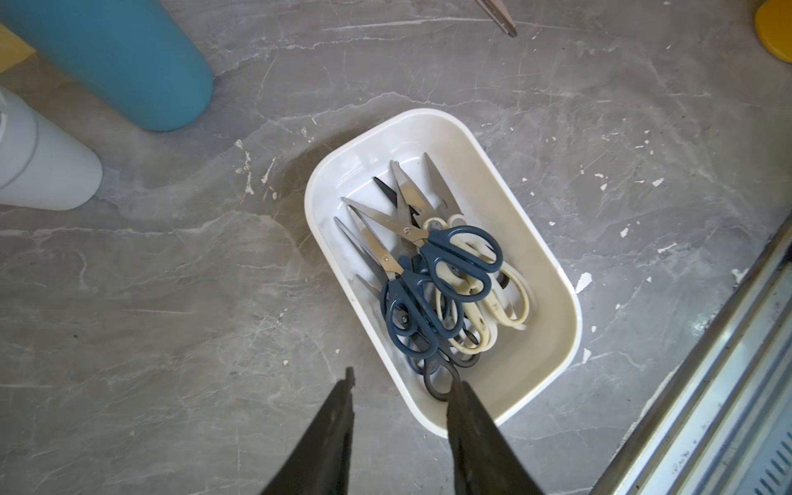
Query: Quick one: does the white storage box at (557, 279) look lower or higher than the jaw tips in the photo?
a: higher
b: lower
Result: a
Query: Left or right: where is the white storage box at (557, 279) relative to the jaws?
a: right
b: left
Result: a
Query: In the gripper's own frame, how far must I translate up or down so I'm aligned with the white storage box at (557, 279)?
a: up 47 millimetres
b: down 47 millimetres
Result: b
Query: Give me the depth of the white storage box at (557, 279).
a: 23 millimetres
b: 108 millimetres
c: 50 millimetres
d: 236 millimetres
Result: d
